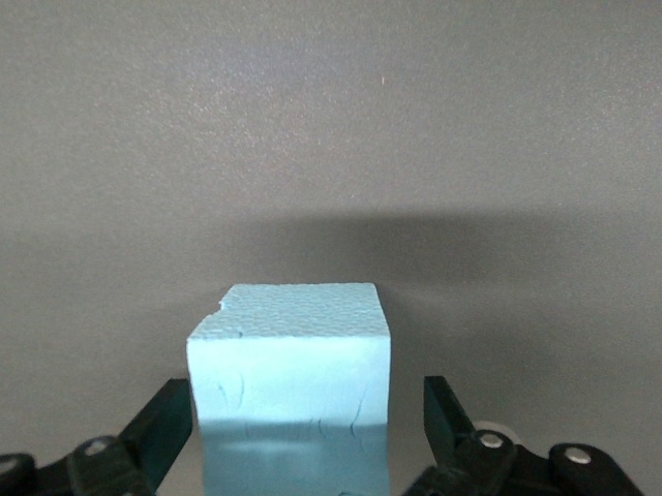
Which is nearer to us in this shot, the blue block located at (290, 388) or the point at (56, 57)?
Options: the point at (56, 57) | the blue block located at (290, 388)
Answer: the blue block located at (290, 388)
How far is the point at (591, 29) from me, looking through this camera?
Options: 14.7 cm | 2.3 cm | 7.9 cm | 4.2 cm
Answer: 14.7 cm
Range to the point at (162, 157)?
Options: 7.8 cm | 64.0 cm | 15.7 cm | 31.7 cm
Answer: 15.7 cm
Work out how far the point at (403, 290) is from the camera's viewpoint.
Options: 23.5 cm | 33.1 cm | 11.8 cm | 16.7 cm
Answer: 16.7 cm
